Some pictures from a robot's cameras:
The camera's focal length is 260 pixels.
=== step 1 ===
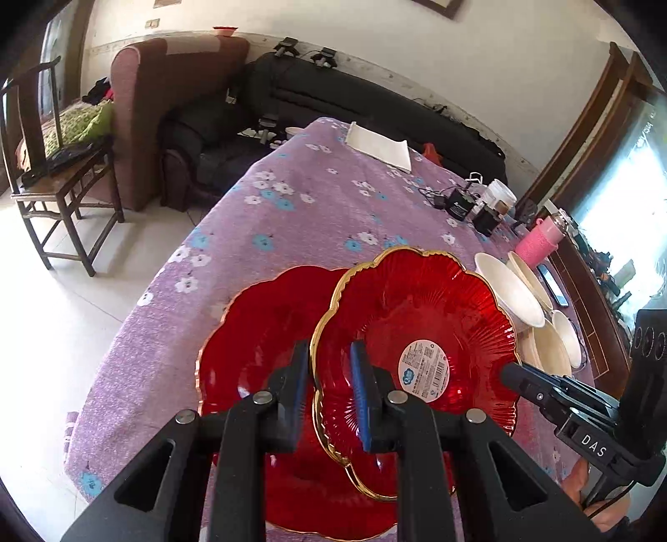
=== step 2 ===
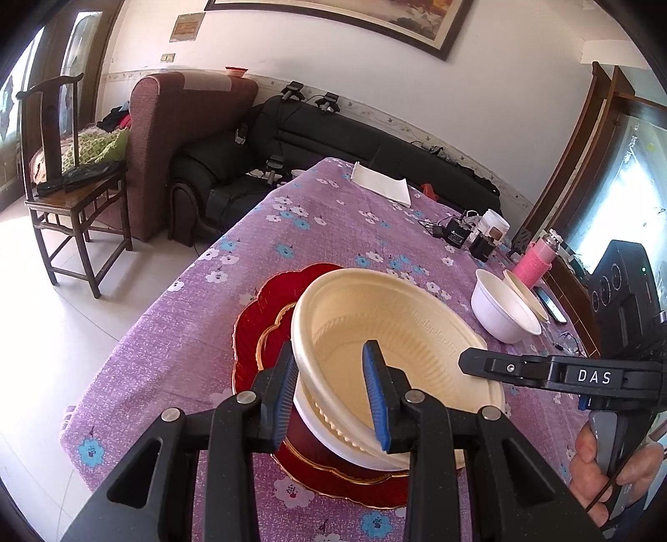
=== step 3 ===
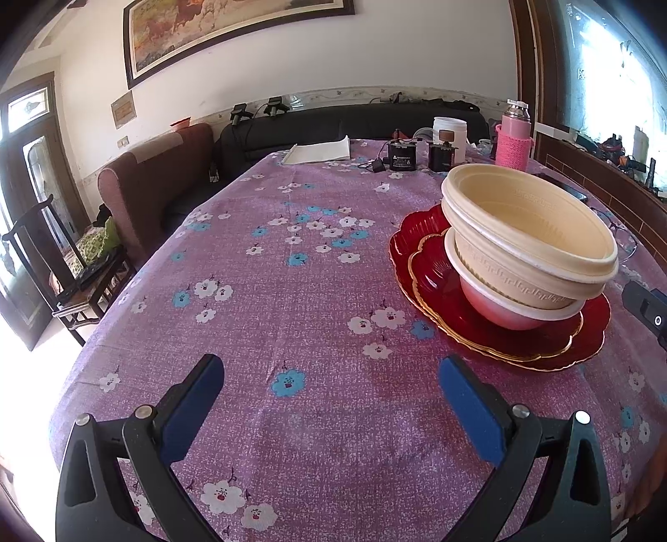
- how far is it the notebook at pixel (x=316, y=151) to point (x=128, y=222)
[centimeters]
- 103.9 centimeters
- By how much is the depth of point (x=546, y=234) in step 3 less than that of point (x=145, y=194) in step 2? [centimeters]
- 81.1 centimeters
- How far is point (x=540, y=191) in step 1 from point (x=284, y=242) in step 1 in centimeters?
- 197.1 centimeters
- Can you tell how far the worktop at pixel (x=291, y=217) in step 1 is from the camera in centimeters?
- 29.8 centimeters
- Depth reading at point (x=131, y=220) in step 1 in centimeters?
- 105.4 centimeters
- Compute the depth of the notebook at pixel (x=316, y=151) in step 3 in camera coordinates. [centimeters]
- 63.9 centimeters
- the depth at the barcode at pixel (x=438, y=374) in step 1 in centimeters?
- 16.4 centimeters
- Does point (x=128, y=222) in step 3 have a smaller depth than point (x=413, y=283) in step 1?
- Nope
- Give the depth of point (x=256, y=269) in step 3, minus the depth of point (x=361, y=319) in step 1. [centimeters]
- 10.5 centimeters
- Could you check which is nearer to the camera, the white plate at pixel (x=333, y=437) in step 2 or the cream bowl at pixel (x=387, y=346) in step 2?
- The white plate
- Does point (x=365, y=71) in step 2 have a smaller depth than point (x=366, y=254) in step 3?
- Nope
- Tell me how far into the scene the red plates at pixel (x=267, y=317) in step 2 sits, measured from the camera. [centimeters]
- 18.3 centimeters
